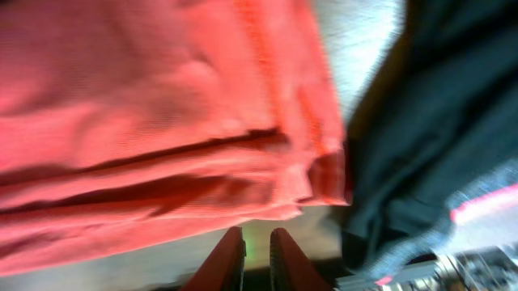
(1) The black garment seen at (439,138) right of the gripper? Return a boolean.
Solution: True
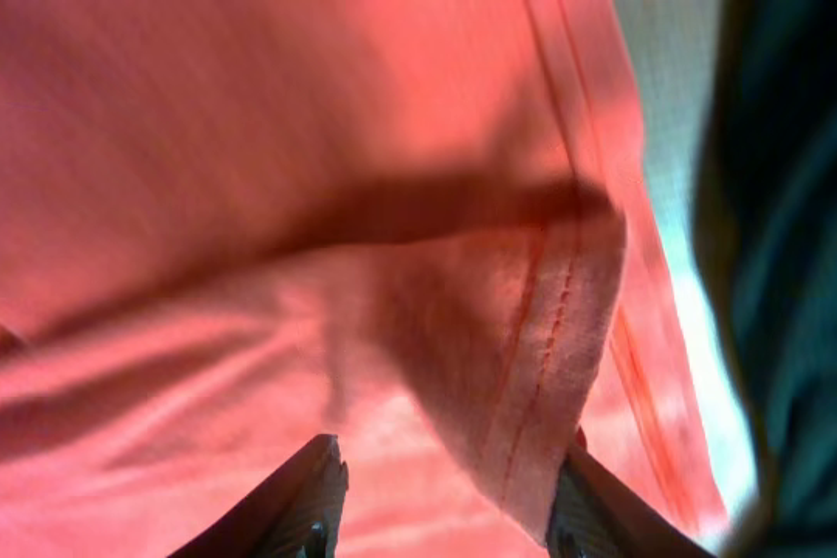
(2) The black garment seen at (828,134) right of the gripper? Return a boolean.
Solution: True
